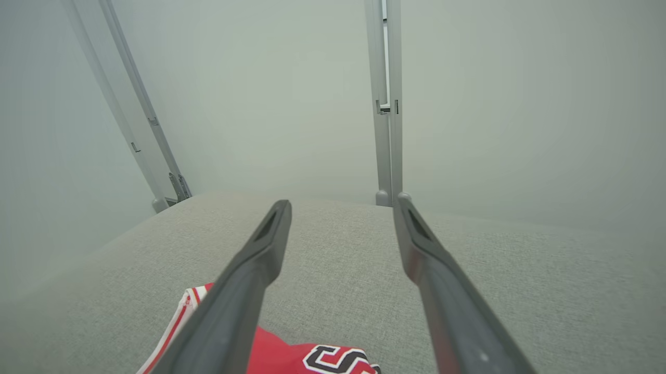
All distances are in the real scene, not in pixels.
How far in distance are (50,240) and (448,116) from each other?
1177 mm

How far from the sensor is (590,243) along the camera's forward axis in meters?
0.323

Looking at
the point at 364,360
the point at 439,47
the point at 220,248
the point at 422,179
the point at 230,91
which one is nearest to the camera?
the point at 364,360

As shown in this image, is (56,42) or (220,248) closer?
(220,248)

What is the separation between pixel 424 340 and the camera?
23.6 cm

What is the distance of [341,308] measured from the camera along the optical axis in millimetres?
279

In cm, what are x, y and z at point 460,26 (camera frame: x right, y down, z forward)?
(26.6, -33.5, 52.7)

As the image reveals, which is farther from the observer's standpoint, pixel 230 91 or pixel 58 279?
pixel 230 91

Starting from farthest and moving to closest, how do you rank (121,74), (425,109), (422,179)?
(121,74)
(422,179)
(425,109)

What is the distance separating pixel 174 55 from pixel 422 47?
2.877ft

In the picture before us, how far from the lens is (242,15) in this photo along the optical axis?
2.418 ft

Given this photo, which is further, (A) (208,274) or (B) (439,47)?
(B) (439,47)

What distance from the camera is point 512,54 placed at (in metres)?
0.507

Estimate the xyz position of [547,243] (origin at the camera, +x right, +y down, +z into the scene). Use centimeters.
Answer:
(28.8, 7.7, 33.7)

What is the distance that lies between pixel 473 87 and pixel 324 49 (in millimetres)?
382

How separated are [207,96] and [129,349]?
877 mm

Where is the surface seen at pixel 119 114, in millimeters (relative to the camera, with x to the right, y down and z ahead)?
(-728, -244, 848)

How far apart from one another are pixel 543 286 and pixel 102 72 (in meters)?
1.197

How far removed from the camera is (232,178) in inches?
42.98

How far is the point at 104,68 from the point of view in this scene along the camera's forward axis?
882 millimetres

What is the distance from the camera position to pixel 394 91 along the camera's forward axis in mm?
647

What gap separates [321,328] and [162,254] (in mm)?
322

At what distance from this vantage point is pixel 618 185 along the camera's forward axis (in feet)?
1.689
